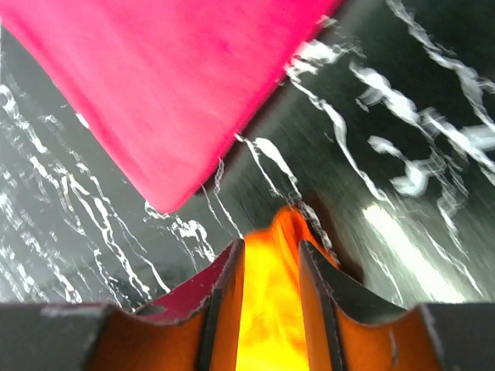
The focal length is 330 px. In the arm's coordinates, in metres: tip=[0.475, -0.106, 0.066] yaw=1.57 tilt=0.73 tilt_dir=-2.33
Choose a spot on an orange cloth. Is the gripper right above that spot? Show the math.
Orange cloth: at (272, 370)
Going straight down, the gripper lands at: (320, 209)
Gap right in the picture ~ -0.023 m
Gap up in the picture ~ -0.122 m
Picture right, in the arm's axes = (cos(yaw), sin(yaw)) = (cos(1.57), sin(1.57)) = (0.001, 1.000)
Picture up, in the arm's axes = (-sin(yaw), cos(yaw)) = (-1.000, 0.001)
Move = gap right * picture right + gap up * picture up = -0.023 * (0.001, 1.000) + (-0.122) * (-1.000, 0.001) = (0.122, -0.023) m
New position = tip + move = (0.475, -0.106) + (0.122, -0.023) = (0.597, -0.129) m
Distance to move = sqrt(0.122**2 + (-0.023)**2) = 0.124 m
Lined up (within 0.02 m)? 0.124 >= 0.02, so no
